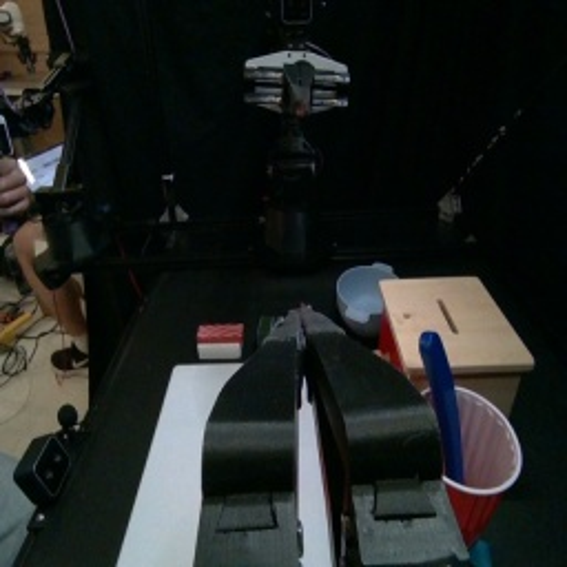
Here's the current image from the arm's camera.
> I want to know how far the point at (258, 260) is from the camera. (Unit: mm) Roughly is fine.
731 mm
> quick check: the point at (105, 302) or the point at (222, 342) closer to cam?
the point at (222, 342)
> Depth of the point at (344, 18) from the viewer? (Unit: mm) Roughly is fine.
752 mm
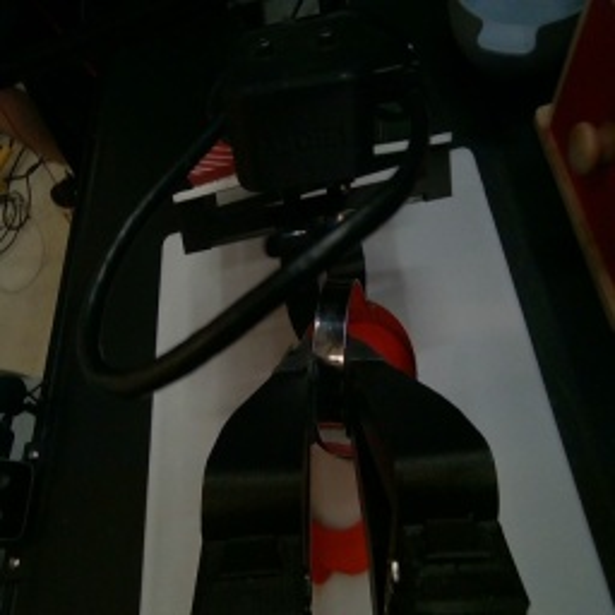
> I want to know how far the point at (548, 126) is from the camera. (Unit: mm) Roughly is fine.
274 mm
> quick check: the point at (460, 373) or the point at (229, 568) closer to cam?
the point at (229, 568)
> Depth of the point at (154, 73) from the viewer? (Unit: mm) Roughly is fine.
427 mm
